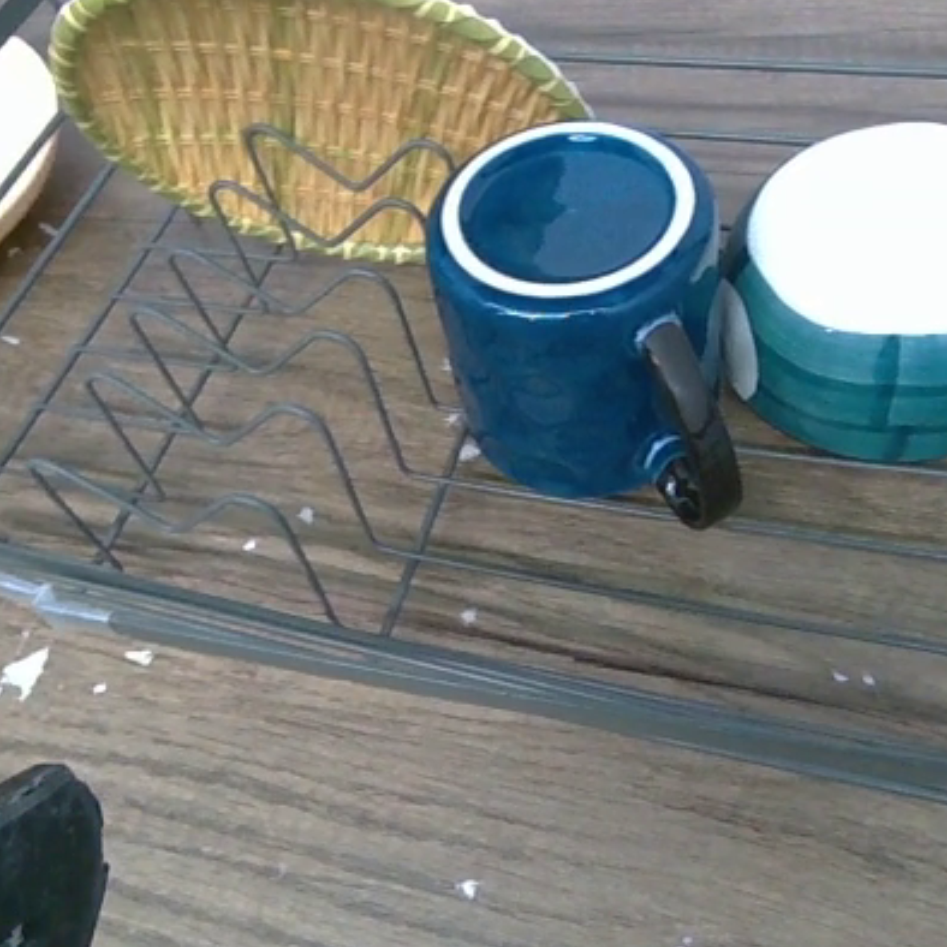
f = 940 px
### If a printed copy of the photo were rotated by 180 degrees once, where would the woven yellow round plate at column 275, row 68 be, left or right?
Right.

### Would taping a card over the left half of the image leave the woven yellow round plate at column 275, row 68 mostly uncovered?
No.

